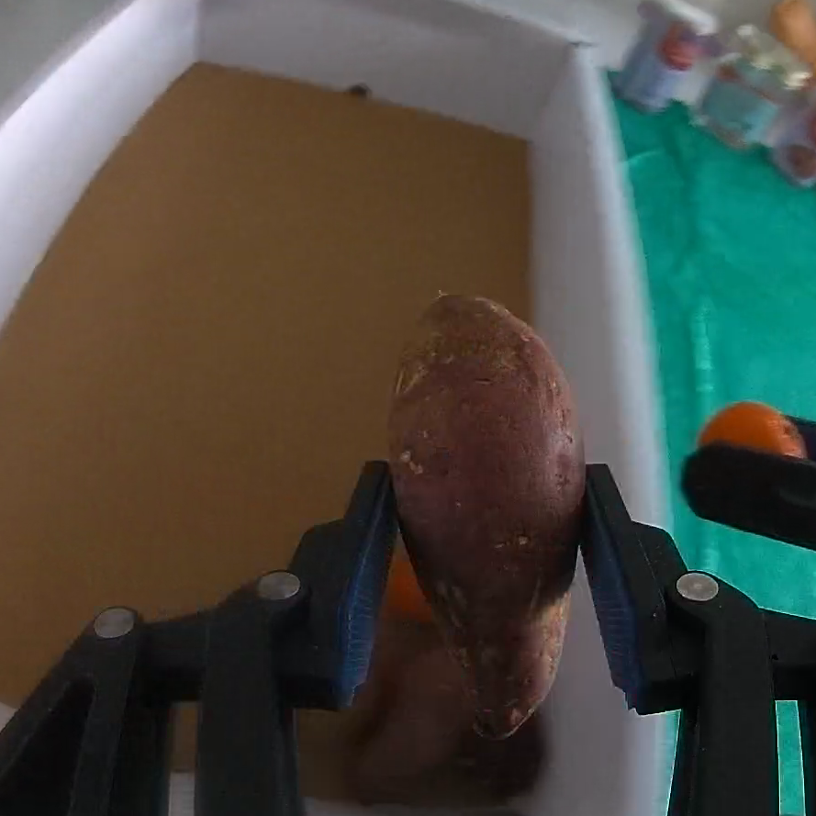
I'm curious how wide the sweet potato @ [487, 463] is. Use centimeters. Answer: Roughly 3.4 cm.
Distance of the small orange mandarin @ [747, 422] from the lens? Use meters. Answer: Roughly 0.136 m.
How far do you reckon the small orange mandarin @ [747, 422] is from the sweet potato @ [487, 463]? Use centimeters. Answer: Roughly 7.8 cm.
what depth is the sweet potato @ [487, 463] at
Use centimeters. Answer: Roughly 9.9 cm.
